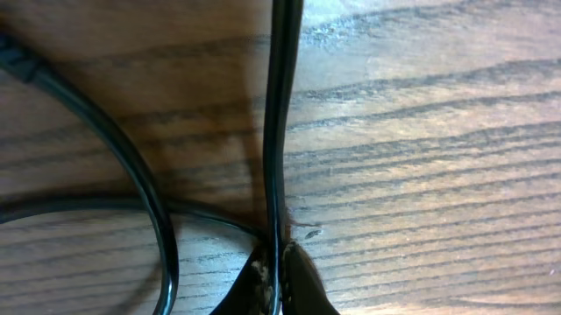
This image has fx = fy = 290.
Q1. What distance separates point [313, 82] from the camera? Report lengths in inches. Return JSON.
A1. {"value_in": 3.0}

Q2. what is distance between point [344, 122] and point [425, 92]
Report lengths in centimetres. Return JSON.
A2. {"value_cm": 2.6}

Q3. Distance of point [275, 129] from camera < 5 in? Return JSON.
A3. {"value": true}

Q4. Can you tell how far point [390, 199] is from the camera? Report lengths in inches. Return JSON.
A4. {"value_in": 3.8}

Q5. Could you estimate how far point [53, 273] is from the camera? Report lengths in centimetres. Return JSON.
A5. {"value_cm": 8.8}

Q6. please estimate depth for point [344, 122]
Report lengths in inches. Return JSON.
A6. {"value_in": 3.3}

